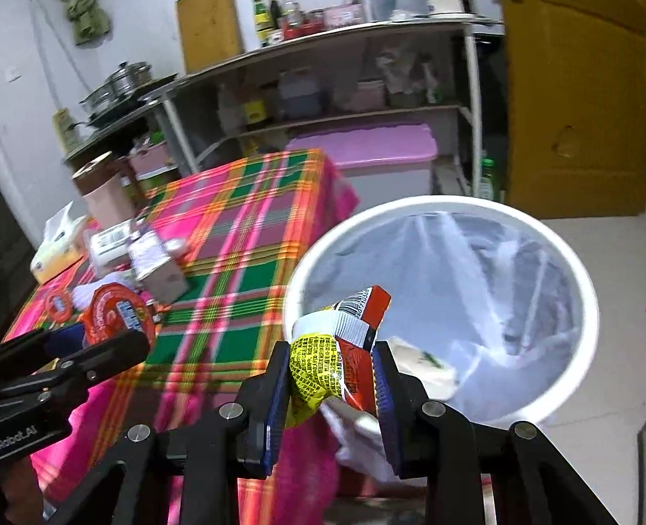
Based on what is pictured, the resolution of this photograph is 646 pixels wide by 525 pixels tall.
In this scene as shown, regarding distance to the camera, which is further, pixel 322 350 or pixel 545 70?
pixel 545 70

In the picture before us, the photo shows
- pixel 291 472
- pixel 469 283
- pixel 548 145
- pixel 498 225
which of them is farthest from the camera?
pixel 548 145

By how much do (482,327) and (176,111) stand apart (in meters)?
1.136

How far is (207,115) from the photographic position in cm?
115.5

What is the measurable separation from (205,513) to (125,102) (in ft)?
4.334

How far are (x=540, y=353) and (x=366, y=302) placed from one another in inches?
8.29

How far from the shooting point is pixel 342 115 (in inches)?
42.54

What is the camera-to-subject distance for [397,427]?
0.233ft

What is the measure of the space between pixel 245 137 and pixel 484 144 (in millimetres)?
989

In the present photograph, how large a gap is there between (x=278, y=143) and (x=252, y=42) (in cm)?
50.4

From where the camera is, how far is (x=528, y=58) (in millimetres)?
615

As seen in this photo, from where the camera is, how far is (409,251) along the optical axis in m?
0.315

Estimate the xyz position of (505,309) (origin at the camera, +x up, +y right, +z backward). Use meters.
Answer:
(-0.050, 0.197, -0.291)

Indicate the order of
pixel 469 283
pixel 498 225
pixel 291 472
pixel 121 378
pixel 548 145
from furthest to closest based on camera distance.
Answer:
pixel 548 145, pixel 469 283, pixel 498 225, pixel 121 378, pixel 291 472

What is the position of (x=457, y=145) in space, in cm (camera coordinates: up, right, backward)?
(52.9, 59.7, -122.1)

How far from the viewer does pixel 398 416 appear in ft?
0.245

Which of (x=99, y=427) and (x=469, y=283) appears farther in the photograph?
(x=469, y=283)

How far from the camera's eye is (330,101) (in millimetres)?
1118

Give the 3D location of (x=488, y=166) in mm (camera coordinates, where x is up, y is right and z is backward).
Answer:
(333, 563, -918)

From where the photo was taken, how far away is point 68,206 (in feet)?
1.455

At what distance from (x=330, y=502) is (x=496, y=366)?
0.222 metres

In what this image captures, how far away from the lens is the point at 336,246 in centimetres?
28.5
